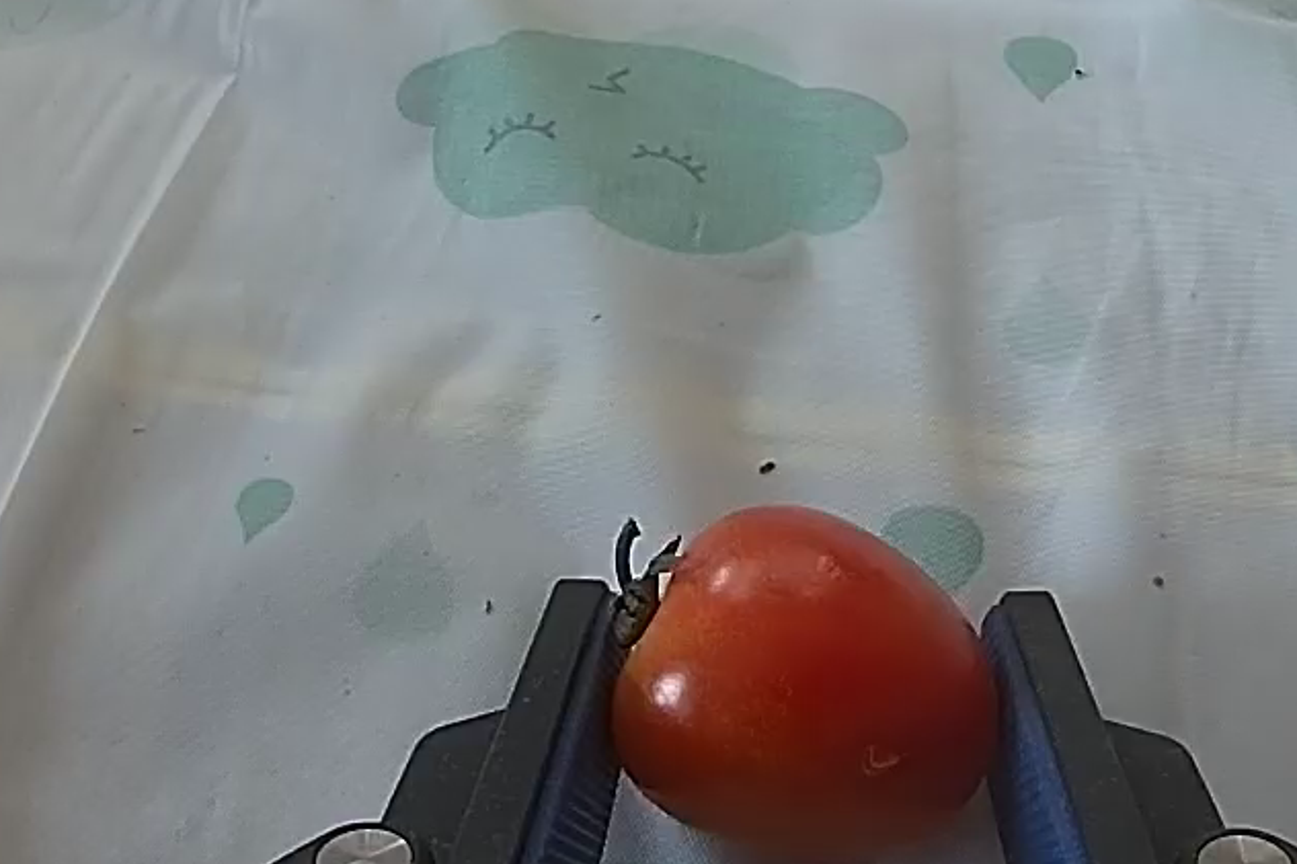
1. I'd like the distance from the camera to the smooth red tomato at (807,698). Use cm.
9.9
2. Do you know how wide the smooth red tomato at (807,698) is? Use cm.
3.2
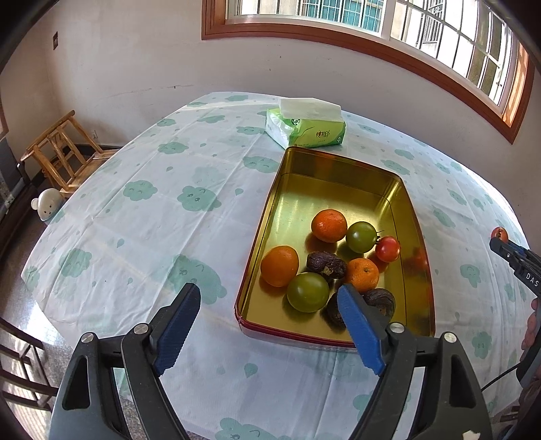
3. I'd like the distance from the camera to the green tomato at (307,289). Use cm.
16.9
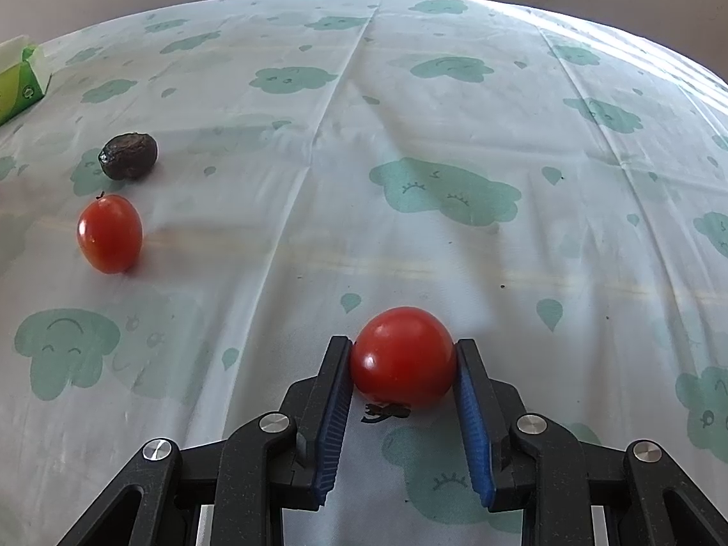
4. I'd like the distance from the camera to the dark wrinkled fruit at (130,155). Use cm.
17.2
